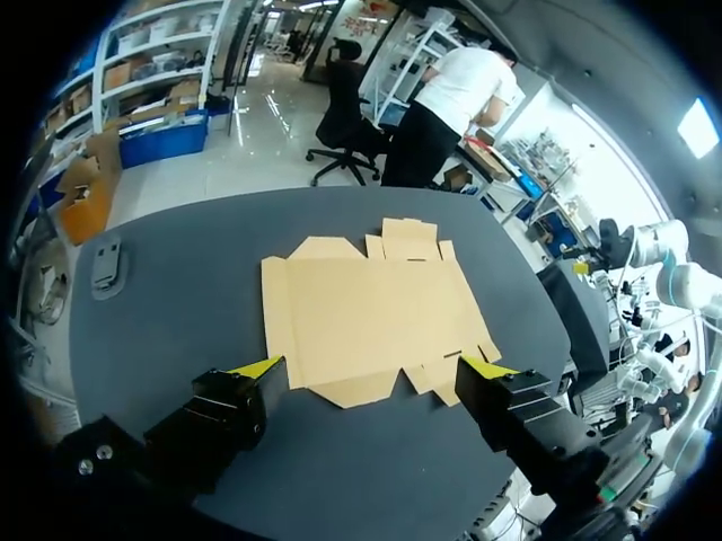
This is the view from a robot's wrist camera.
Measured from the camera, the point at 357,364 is 30.3 cm away.
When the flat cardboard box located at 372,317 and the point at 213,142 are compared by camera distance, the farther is the point at 213,142.
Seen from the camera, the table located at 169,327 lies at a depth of 21.6 cm.
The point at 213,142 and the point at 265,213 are 192.8 cm apart.
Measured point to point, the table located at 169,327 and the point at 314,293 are 21.5 cm apart.
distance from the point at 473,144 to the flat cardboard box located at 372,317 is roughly 154.4 cm
